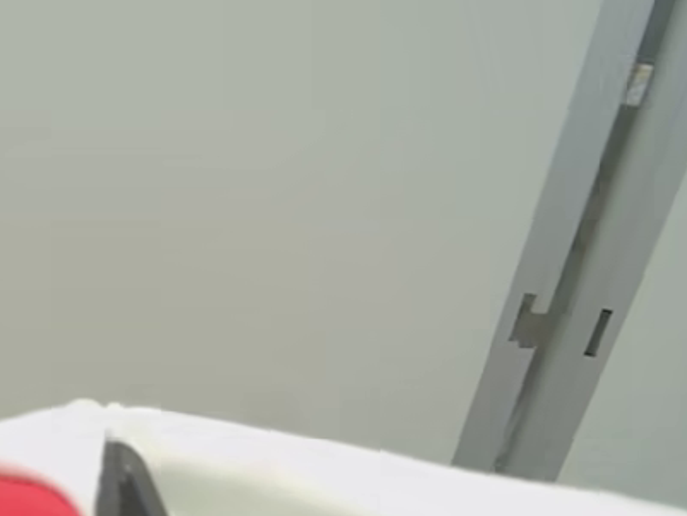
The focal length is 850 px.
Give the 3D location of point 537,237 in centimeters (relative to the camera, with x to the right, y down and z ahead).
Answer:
(12.5, -1.0, 66.0)

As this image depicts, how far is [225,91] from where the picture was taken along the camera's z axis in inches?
23.37

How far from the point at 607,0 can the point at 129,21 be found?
29.6cm

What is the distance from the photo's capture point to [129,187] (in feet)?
1.954

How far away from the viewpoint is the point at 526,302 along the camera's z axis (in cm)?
67.0

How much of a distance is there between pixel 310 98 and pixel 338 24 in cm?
4.7

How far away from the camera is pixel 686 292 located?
0.682 metres

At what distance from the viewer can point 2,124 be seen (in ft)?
1.862

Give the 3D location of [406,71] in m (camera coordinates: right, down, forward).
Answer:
(0.036, -0.118, 0.614)

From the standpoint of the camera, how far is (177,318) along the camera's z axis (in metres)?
0.624

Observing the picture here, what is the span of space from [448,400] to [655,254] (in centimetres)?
16.3

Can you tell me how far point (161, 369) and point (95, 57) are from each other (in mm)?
228

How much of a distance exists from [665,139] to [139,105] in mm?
341

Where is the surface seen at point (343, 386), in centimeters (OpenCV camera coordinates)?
(0.1, 9.6, 65.8)

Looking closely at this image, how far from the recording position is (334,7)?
1.953ft

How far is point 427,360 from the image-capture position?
66.4 cm

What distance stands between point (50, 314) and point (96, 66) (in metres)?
0.179

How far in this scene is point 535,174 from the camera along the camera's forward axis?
64.8cm
